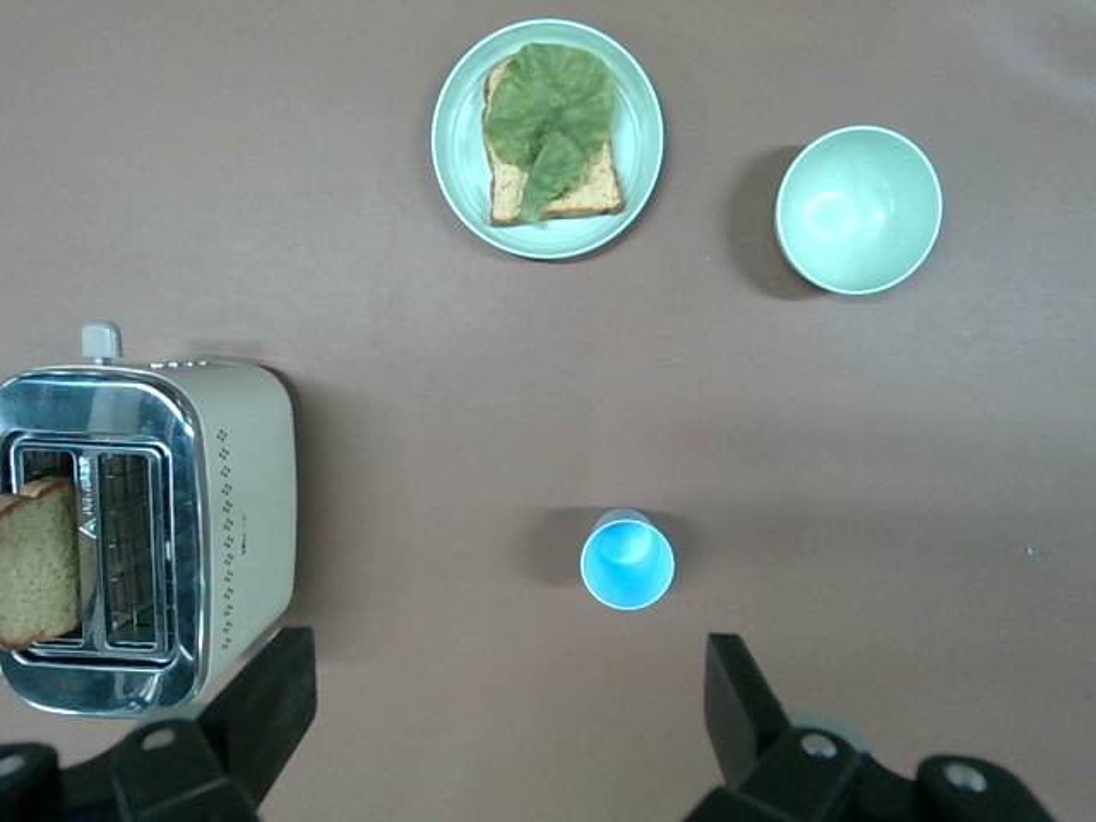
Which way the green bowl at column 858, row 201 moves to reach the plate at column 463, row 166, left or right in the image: left.
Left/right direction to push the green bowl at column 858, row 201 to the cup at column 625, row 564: left.
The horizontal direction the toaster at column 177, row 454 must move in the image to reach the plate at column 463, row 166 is right.
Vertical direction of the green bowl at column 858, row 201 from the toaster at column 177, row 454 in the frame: up
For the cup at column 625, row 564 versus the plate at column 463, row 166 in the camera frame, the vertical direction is down.
